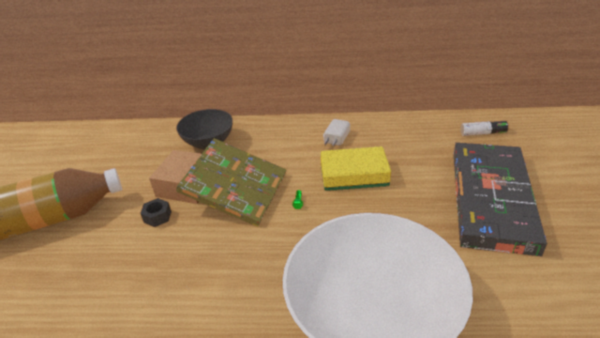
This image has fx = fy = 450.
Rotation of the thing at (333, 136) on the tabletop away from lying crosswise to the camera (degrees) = 67
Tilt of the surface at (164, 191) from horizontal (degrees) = 90
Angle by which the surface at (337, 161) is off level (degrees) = 0
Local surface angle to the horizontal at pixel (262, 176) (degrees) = 19
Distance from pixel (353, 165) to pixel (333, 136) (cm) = 9.1
